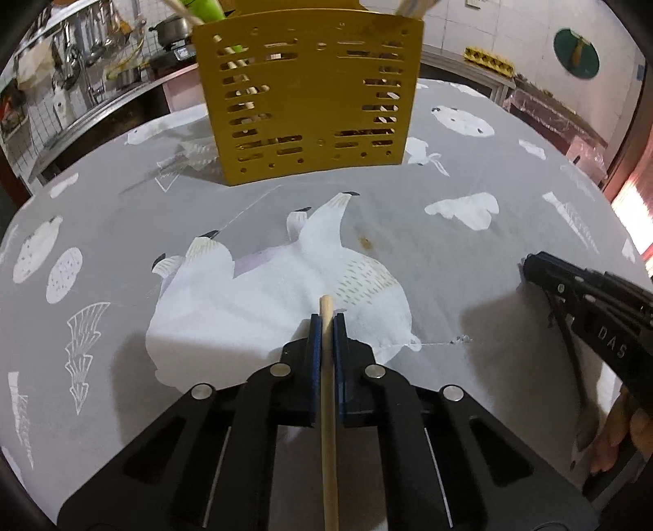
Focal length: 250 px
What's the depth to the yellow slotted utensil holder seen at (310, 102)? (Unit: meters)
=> ~0.147 meters.
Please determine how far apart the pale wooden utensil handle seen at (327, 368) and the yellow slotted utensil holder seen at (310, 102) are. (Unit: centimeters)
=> ~16.1 centimeters.
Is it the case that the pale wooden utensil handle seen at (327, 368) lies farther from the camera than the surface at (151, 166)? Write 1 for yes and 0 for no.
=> 0
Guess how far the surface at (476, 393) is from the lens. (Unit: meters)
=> ~0.099 meters.
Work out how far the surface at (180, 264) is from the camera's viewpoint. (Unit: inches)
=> ~5.6 inches.
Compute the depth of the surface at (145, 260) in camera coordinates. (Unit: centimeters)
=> ~14.3 centimeters.
